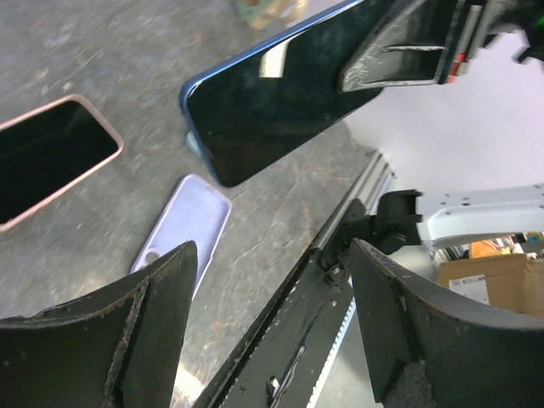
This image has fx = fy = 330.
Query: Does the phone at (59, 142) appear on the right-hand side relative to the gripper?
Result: No
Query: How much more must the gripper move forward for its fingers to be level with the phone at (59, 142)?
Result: ~0.176 meters
